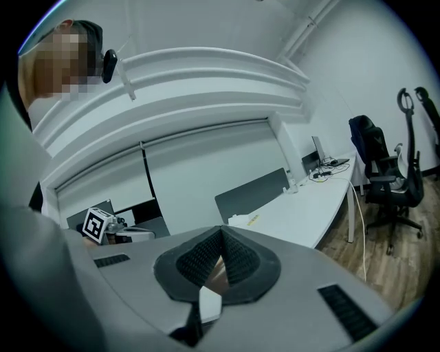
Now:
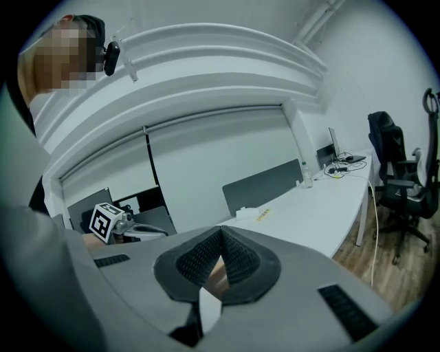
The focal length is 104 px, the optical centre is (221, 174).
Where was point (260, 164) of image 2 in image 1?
[249, 174]
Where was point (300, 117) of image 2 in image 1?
[285, 128]
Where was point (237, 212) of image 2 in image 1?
[229, 219]
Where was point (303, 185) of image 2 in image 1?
[289, 191]
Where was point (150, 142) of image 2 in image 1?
[147, 156]
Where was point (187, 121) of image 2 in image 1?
[181, 137]
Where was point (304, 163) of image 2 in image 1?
[288, 171]
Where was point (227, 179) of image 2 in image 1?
[218, 189]
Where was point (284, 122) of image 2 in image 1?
[270, 134]
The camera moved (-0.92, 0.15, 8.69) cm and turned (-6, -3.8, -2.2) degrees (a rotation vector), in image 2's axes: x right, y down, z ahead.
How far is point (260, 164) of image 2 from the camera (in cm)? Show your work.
In image 1: (249, 174)
Lens distortion: small
Without the rotation = (249, 174) rotated by (6, 3.8, 2.2) degrees = (257, 164)
Parallax in x = 257 - 260 = -3 px, too small to triangulate
Depth by eye ~ 109.6 cm
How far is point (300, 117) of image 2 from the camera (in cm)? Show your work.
In image 1: (285, 128)
Lens distortion: too large to triangulate
Depth by eye ~ 105.7 cm
